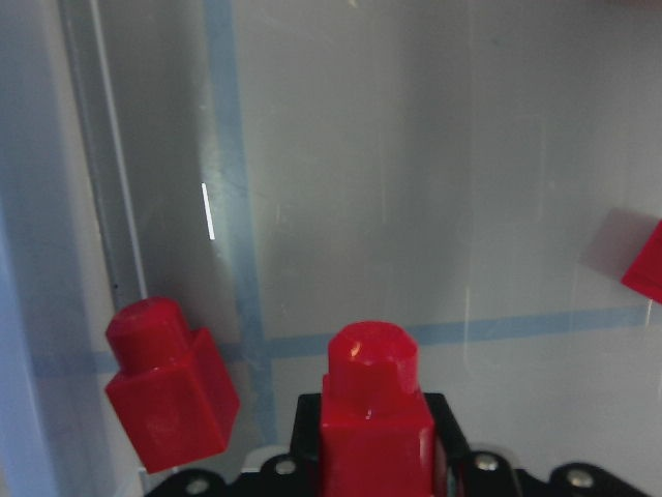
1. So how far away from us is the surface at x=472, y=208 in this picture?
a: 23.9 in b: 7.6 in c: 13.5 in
b
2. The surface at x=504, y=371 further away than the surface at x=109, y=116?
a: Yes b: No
a
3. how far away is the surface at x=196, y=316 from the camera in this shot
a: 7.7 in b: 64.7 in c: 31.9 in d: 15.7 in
a
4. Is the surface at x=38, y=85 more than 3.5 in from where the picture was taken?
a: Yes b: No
a
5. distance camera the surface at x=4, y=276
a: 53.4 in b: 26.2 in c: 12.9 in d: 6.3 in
d
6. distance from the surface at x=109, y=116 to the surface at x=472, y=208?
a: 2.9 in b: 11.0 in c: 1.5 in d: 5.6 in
d
